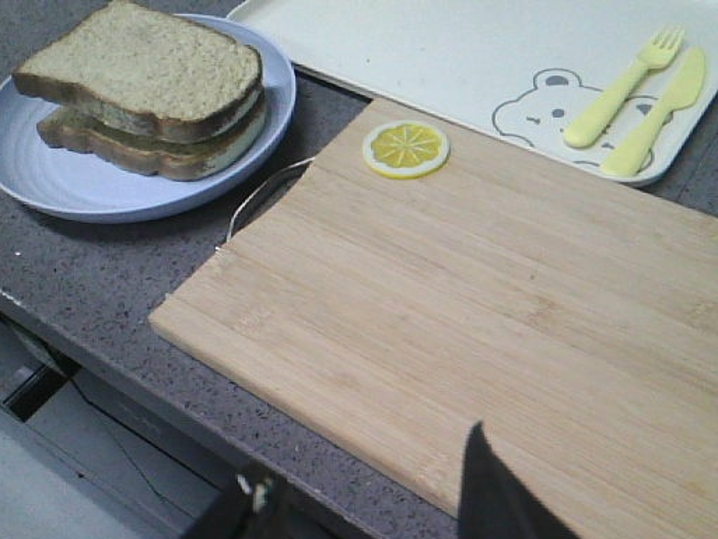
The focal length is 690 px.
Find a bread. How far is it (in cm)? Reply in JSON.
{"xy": [161, 76], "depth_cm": 46.4}
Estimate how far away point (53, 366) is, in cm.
61.7
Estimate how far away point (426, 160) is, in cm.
45.4
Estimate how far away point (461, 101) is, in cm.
51.5
